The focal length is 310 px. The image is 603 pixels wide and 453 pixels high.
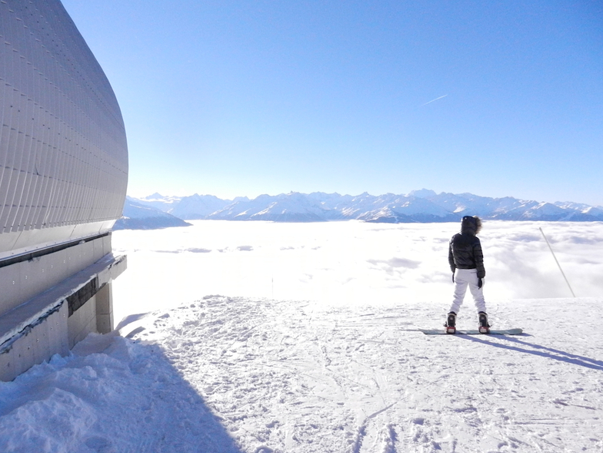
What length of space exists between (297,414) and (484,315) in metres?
4.09

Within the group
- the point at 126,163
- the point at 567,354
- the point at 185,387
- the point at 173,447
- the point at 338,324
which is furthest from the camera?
the point at 126,163

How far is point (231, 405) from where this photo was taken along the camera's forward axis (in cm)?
350

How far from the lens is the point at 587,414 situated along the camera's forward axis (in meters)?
3.21

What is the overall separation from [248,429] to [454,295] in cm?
442

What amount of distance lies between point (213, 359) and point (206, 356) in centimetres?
18

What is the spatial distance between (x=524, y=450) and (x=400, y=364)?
1821mm

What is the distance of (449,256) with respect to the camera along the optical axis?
6191mm

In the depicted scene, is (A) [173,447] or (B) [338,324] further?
(B) [338,324]

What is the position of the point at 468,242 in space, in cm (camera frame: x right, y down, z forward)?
(305, 29, 566)

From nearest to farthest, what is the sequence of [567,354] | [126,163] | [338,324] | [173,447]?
[173,447] → [567,354] → [338,324] → [126,163]

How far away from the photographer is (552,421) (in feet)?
10.2

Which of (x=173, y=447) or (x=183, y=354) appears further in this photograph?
(x=183, y=354)

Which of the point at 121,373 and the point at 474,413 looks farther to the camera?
the point at 121,373

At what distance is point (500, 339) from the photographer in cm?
536

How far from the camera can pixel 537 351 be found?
4.78 m

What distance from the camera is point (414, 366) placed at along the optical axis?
4398 mm

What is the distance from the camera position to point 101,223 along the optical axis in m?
11.0

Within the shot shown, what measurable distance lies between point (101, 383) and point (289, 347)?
2729 millimetres

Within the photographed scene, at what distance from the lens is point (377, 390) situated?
3.79 metres

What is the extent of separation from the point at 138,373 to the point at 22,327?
181 cm

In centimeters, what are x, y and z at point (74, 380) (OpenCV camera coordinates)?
(-251, 170, 345)

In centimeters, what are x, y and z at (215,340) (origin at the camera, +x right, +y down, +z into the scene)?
(-154, 206, 559)
